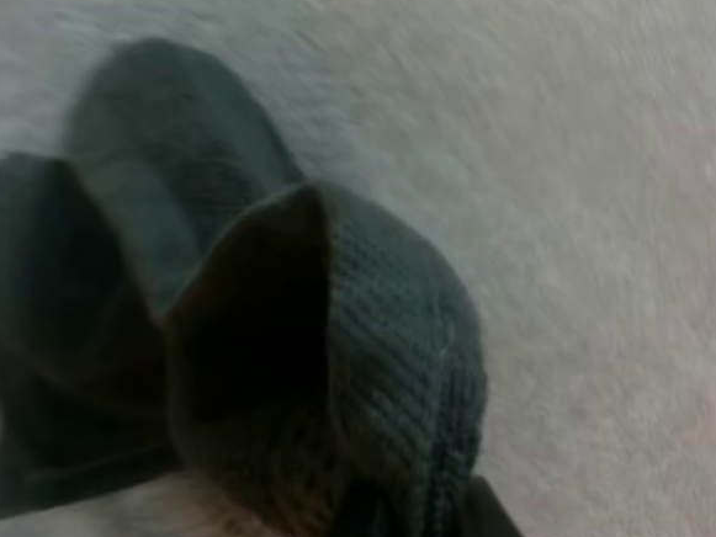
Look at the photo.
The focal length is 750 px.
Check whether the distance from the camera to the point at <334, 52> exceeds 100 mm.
yep

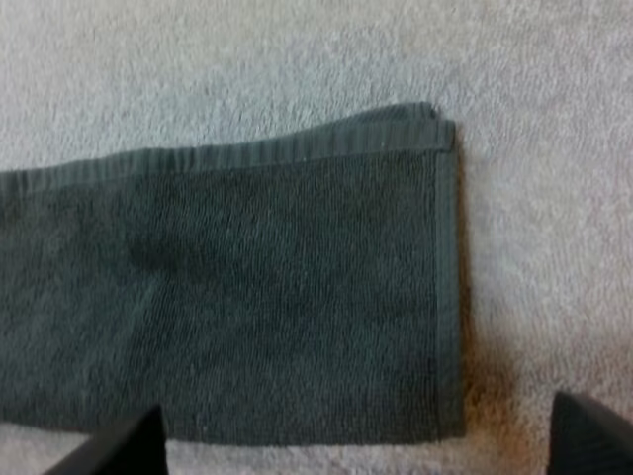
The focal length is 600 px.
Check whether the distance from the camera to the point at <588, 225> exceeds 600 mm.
nope

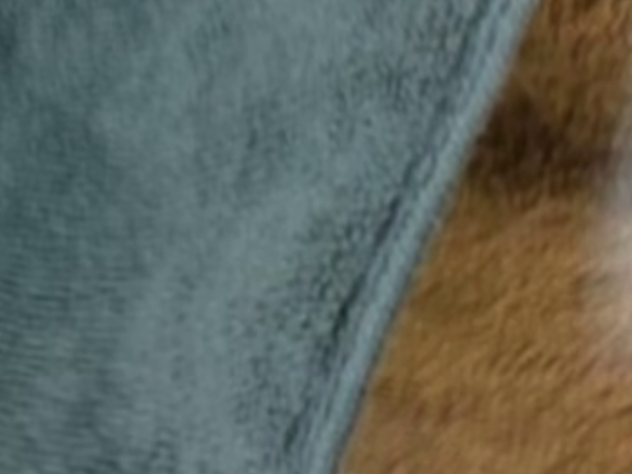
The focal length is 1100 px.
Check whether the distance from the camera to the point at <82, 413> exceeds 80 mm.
yep

